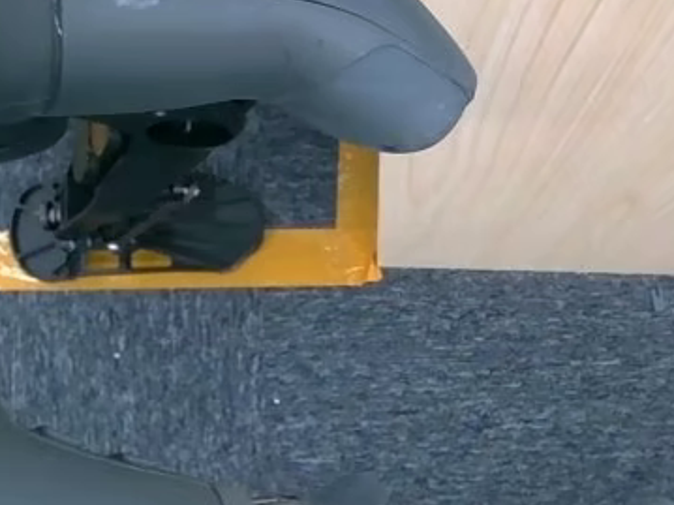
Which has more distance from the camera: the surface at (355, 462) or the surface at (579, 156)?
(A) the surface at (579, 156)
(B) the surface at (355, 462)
B
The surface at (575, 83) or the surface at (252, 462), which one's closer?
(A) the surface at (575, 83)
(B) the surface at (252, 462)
A
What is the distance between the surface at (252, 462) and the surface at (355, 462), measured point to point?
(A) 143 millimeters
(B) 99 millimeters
B
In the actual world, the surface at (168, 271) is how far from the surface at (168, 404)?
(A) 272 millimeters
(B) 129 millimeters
B
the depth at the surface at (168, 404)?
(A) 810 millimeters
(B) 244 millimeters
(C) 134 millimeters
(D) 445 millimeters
A
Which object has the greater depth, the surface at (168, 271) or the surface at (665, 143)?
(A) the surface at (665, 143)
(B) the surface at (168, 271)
B
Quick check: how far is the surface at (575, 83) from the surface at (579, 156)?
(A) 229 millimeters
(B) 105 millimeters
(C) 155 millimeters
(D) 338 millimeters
B
